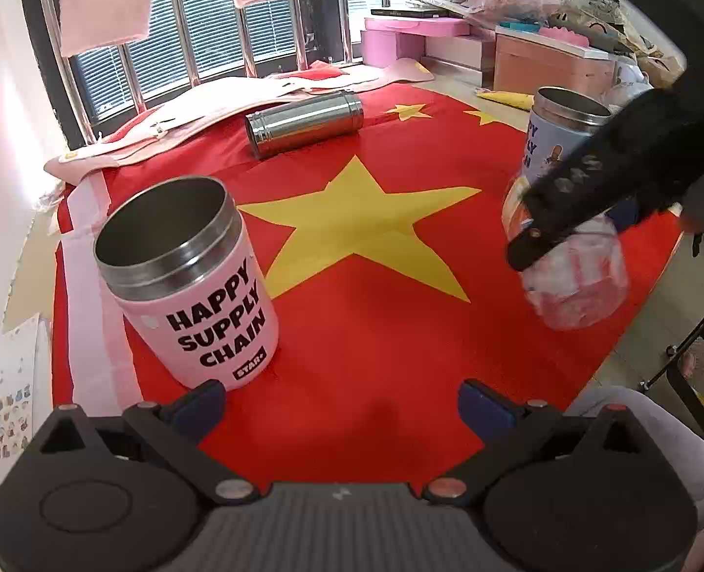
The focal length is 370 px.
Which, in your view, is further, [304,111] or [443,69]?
[443,69]

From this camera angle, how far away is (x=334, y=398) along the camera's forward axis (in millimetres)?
208

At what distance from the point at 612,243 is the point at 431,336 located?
0.128 m

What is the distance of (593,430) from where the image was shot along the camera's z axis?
69 millimetres

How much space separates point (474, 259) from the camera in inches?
10.96

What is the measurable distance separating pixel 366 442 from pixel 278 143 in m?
0.369

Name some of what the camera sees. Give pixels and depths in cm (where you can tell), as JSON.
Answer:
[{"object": "window", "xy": [198, 30]}, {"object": "red flag", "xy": [369, 348], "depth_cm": 23.1}]

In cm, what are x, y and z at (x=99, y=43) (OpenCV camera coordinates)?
(-45.0, -44.1, 42.6)

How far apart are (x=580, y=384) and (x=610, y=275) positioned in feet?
0.281

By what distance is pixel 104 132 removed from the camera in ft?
2.045

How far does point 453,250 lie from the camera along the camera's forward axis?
0.945 feet

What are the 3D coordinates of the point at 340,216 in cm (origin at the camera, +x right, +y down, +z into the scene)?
(-1.0, -6.4, 33.3)

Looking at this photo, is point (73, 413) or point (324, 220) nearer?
point (73, 413)

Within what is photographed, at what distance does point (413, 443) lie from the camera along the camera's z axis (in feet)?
0.609

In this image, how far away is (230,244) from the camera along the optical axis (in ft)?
0.521

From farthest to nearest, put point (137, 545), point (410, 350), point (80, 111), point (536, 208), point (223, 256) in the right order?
point (80, 111)
point (410, 350)
point (223, 256)
point (536, 208)
point (137, 545)

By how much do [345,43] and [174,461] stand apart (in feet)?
3.232

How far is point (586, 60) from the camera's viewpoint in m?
0.435
